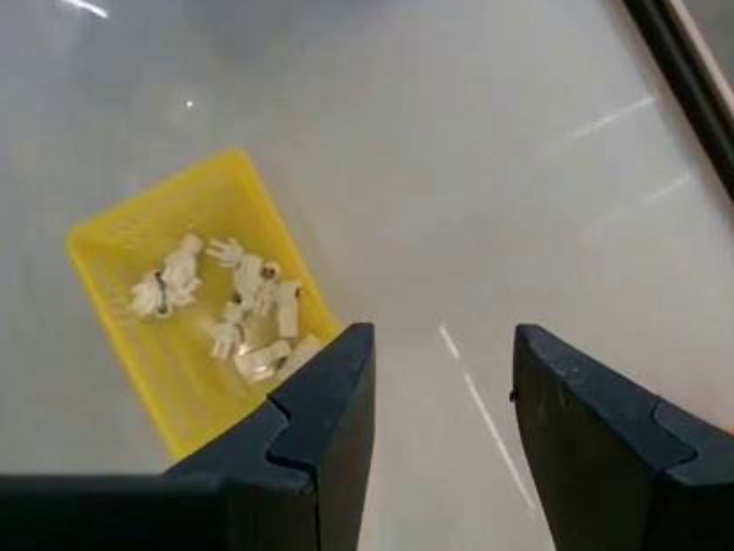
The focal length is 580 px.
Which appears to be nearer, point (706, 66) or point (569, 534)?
point (569, 534)

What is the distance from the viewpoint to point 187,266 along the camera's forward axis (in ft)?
1.229

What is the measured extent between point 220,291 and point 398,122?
0.540 feet

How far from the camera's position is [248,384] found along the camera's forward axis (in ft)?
1.244

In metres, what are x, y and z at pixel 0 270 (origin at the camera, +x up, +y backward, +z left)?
(0.004, -0.386, 0.234)

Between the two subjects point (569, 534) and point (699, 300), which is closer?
point (569, 534)

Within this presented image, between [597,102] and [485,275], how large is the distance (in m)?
0.149

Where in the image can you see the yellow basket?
(123, 323)

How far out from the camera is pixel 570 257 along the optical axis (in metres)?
0.399

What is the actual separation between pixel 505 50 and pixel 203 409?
1.035ft

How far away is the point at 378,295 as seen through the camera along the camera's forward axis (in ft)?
1.291

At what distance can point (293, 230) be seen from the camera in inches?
15.50

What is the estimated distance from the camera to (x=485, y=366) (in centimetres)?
39.4

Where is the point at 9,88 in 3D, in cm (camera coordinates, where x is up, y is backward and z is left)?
(12.3, -39.2, 23.4)

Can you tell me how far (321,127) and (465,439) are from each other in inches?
9.14

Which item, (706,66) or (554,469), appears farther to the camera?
(706,66)

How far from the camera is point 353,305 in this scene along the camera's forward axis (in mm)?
393

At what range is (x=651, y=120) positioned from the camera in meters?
0.405
